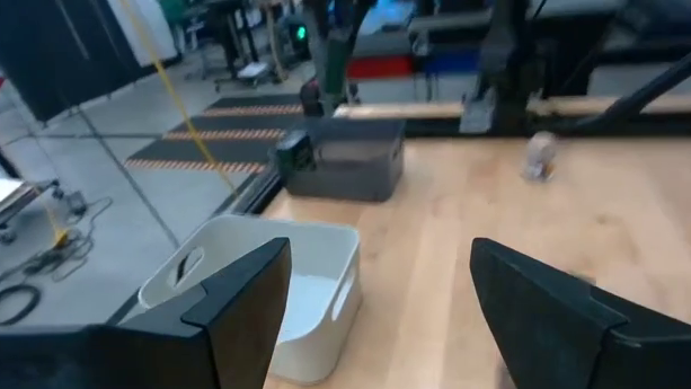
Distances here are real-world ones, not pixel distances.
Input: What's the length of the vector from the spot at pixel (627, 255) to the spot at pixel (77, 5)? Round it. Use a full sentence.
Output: The spot at pixel (627, 255) and the spot at pixel (77, 5) sit about 594 cm from each other.
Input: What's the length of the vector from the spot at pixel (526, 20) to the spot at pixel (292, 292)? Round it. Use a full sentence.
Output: The spot at pixel (526, 20) and the spot at pixel (292, 292) sit about 53 cm from each other.
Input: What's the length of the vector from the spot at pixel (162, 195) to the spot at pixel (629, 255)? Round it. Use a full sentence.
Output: The spot at pixel (162, 195) and the spot at pixel (629, 255) sit about 268 cm from each other.
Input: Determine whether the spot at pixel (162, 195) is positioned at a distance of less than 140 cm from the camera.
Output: no
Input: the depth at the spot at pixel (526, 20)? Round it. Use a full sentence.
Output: Along the camera's viewing axis, the spot at pixel (526, 20) is 56 cm out.
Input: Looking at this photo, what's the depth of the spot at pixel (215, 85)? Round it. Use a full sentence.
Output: Relative to the camera, the spot at pixel (215, 85) sits at a depth of 483 cm.
